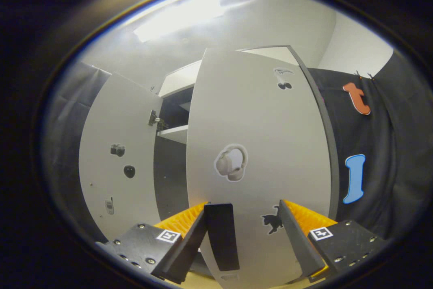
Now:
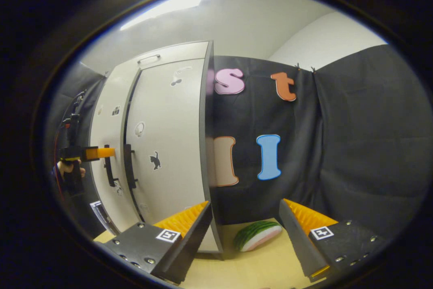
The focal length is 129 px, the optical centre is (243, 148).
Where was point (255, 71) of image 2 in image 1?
[327, 83]
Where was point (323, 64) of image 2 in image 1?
[376, 69]
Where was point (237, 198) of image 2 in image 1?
hidden
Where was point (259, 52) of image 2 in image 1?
[305, 63]
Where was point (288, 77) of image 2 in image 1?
[357, 87]
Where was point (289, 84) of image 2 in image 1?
[361, 96]
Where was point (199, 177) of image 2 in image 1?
hidden
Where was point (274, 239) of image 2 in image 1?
out of view
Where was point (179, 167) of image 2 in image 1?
hidden
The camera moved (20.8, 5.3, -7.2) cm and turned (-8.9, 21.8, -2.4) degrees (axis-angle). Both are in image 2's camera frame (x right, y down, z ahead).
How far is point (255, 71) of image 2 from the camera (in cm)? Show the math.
Same point in image 1: (327, 83)
Lens distortion: too large to triangulate
Estimated depth ≈ 70.7 cm
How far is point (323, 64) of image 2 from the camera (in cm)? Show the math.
Same point in image 1: (376, 69)
Lens distortion: too large to triangulate
Estimated depth ≈ 72.1 cm
